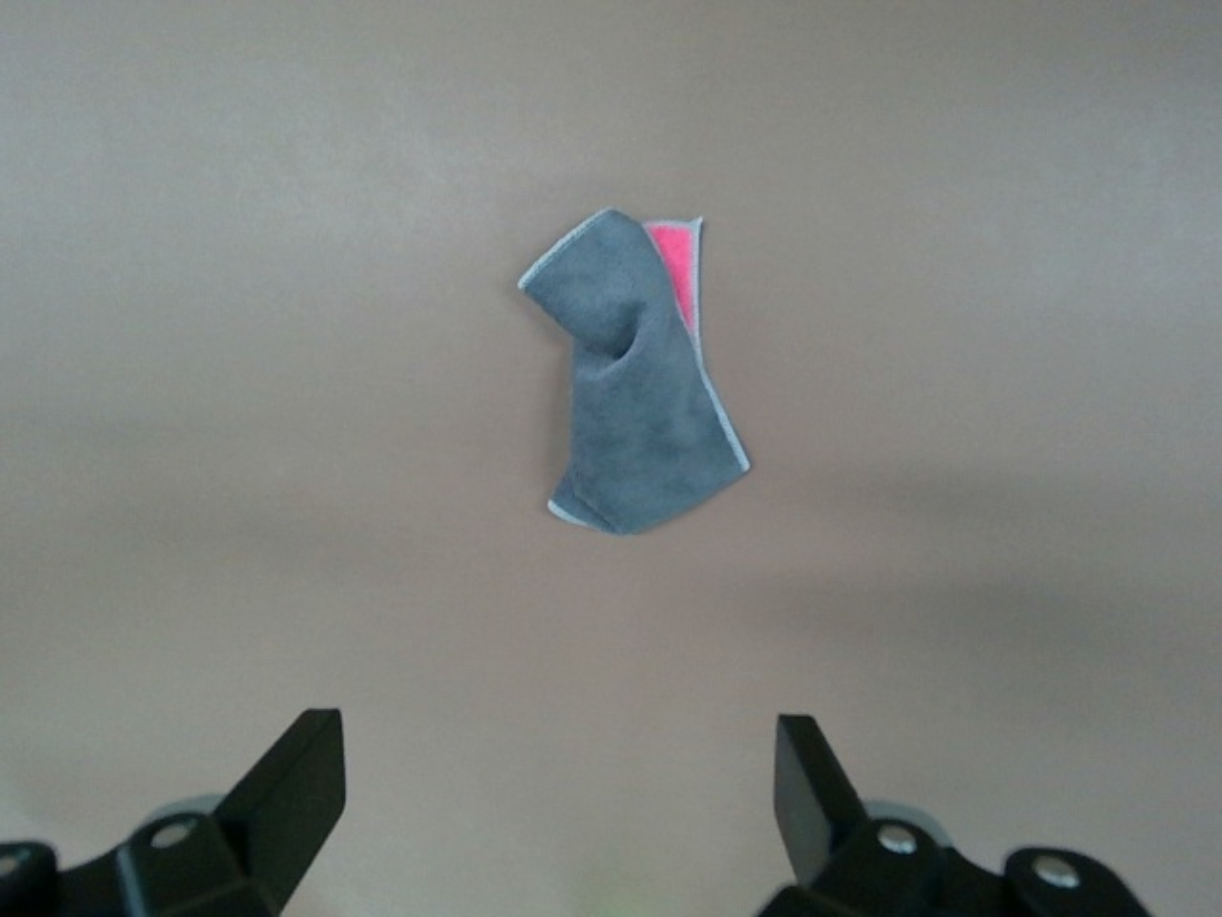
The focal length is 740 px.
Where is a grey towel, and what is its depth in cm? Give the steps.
Location: (655, 447)
Opposite edges: (593, 214), (656, 523)
Span in the image = sqrt((656 - 593)^2 + (523 - 214)^2) = 315 px
Real span: about 21.7 cm
Distance from the camera = focal length * real span / span in the image = 740 * 21.7 / 315 = 51.0 cm
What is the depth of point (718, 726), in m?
0.568
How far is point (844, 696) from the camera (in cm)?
55.4
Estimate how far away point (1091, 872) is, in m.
0.094
